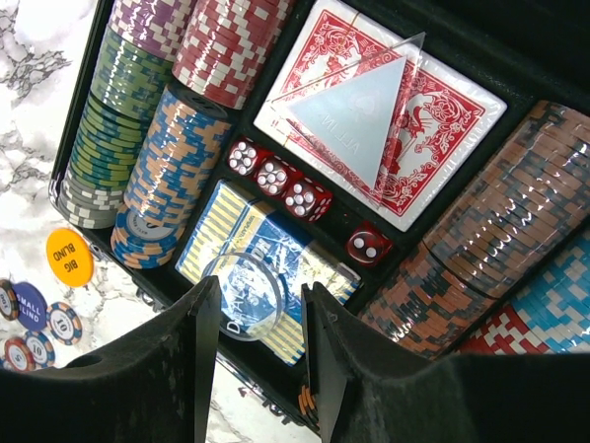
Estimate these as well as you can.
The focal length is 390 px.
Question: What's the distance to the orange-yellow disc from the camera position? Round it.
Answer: 31 cm, roughly.

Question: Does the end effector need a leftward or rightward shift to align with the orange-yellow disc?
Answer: Left, as far as I can tell.

